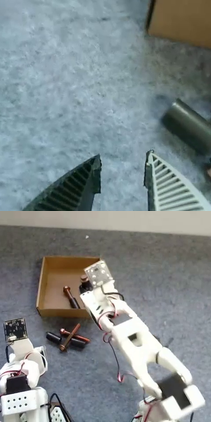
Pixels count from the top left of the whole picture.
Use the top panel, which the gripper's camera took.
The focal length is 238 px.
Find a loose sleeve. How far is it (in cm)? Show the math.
Pixel: (192, 126)
Edge pixels: (182, 141), (200, 116)
Apparent span = √((200 - 182)² + (141 - 116)²) = 31 px
True span ≈ 1.8 cm
Depth = focal length · true span / apparent span = 238 · 1.8 / 31 = 13.8 cm
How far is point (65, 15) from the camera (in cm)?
16.6
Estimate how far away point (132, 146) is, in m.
0.148
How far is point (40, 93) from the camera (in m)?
0.154
